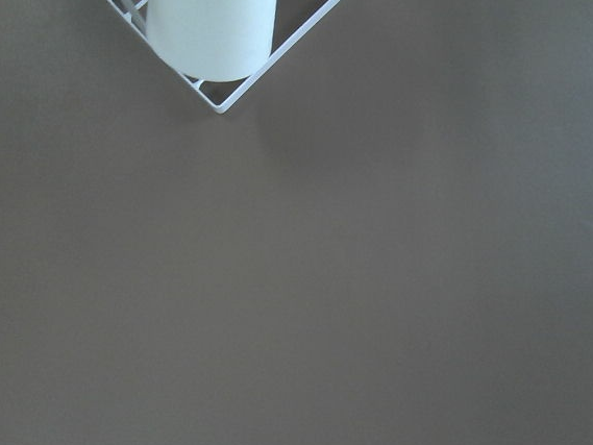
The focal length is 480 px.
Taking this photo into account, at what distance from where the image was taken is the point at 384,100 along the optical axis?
1.272ft

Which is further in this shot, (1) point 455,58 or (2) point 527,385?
(1) point 455,58

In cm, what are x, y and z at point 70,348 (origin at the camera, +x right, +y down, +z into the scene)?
(-17.4, 9.7, 37.1)

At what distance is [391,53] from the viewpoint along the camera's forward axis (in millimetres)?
391

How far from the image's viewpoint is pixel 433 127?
38.5 centimetres

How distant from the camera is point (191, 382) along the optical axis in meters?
0.368

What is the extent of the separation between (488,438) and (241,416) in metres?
0.188

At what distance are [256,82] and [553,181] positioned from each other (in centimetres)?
24.7

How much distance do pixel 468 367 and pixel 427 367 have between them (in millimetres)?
31

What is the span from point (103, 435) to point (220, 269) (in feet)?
0.504

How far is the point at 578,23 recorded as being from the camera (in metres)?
0.393

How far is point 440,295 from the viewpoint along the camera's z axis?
1.223 ft

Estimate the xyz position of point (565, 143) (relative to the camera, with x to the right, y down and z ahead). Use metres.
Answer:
(0.212, -0.063, 0.383)

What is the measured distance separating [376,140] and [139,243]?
0.667ft

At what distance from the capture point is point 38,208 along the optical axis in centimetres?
38.2

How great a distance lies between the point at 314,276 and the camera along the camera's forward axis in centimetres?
37.5

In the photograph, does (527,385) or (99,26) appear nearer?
(527,385)

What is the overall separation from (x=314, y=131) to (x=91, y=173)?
0.179 metres

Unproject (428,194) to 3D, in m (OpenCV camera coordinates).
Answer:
(0.104, -0.022, 0.380)

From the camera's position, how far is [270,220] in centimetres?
37.9
